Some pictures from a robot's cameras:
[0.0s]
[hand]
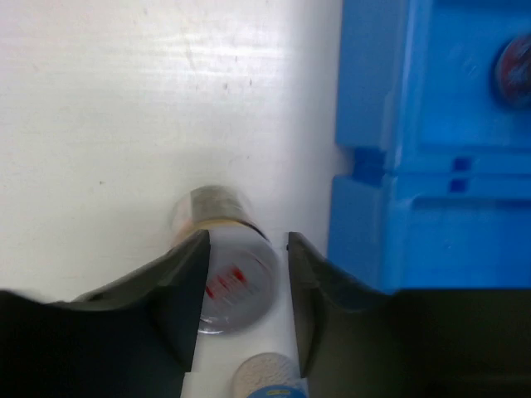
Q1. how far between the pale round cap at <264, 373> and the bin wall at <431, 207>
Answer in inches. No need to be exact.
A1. 8

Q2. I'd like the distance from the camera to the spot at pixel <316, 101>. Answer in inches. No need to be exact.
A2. 10

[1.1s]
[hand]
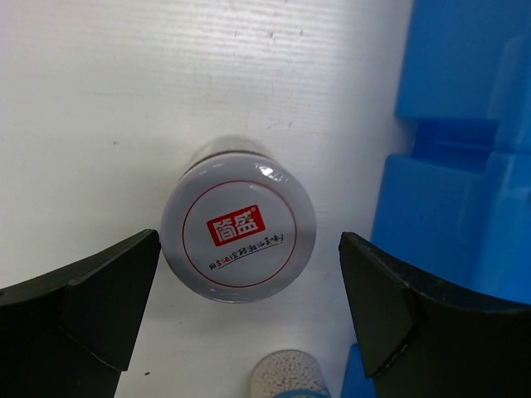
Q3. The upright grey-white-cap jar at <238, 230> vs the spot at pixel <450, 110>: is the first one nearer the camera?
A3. yep

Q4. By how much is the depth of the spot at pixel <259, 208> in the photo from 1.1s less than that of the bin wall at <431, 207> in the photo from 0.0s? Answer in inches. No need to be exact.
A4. 6

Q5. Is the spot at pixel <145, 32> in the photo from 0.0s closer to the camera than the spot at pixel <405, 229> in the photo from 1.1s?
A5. nope

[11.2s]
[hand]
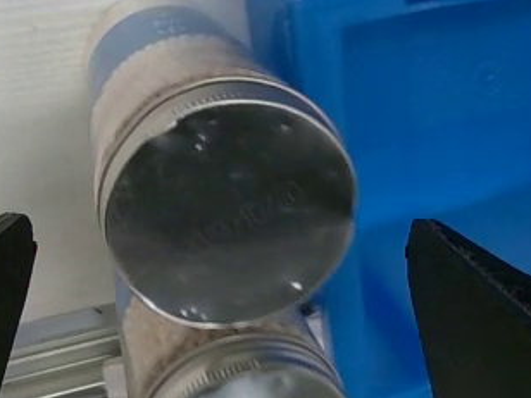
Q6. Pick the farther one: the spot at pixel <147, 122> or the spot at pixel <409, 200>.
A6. spot at pixel <409, 200>

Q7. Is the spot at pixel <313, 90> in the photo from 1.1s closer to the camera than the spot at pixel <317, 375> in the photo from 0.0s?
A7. nope

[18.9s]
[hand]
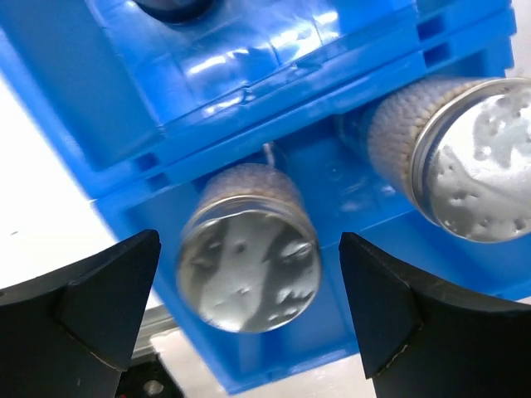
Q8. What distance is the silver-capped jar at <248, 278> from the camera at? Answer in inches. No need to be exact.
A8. 5

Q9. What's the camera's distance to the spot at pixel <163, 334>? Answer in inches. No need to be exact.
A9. 13

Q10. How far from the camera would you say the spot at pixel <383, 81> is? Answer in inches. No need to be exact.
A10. 5

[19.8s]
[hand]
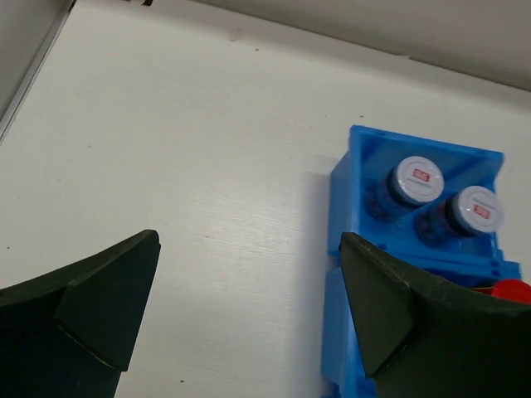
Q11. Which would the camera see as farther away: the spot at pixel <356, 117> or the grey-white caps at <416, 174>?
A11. spot at pixel <356, 117>

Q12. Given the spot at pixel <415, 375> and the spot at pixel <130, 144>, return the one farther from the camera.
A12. spot at pixel <130, 144>

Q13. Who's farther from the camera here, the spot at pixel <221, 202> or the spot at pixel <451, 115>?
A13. spot at pixel <451, 115>

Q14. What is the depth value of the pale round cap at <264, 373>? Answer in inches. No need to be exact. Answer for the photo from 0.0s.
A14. 10

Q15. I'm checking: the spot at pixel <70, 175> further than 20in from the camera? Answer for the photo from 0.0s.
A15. nope

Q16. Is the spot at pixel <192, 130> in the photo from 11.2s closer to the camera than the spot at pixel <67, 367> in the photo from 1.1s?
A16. nope

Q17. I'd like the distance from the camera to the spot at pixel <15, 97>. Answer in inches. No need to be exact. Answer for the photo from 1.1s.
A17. 7

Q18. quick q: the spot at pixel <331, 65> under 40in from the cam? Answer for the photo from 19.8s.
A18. yep

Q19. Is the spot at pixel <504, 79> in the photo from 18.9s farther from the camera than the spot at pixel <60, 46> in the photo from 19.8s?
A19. nope

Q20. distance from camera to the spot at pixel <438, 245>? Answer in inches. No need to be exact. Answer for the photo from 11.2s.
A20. 5

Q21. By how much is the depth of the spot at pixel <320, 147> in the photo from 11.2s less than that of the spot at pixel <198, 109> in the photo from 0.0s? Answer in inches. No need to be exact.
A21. 4

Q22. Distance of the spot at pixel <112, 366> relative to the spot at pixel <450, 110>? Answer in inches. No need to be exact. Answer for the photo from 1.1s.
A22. 7

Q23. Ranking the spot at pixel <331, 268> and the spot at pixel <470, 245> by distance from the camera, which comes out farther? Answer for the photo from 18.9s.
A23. spot at pixel <331, 268>

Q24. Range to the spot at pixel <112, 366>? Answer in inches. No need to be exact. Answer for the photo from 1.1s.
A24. 4

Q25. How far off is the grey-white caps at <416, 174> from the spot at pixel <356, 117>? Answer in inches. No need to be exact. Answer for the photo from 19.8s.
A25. 7

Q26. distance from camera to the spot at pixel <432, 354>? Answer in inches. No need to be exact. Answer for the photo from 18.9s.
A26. 3

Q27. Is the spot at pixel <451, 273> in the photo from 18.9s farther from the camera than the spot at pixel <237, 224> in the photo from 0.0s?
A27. yep

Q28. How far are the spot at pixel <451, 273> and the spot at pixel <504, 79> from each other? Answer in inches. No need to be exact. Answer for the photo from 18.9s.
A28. 5

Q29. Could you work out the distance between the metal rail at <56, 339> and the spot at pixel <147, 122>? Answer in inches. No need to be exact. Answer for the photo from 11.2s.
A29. 8

